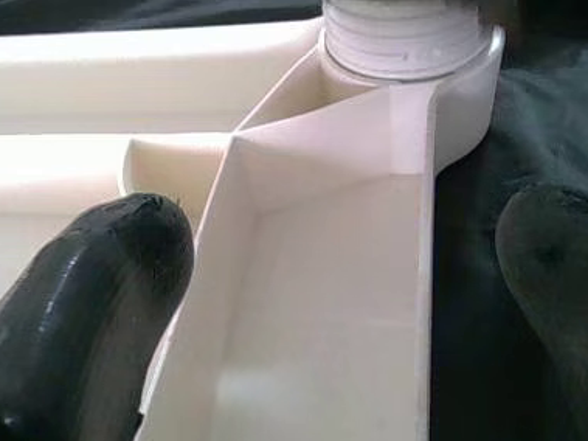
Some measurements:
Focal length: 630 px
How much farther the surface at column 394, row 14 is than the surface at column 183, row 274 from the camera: 6 centimeters.
